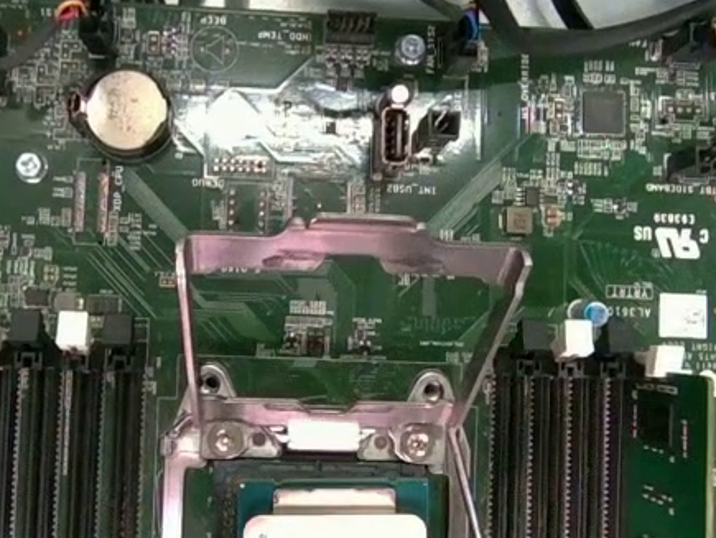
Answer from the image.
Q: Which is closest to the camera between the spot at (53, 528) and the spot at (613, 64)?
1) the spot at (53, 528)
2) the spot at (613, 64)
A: 1)
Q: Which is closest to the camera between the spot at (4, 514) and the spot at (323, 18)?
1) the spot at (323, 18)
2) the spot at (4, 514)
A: 2)
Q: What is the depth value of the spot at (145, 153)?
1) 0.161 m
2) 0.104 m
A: 1)
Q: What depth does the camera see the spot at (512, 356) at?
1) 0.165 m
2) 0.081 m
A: 1)
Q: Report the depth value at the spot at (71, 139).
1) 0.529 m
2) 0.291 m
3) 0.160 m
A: 3)
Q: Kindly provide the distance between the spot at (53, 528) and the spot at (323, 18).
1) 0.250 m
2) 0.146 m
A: 2)
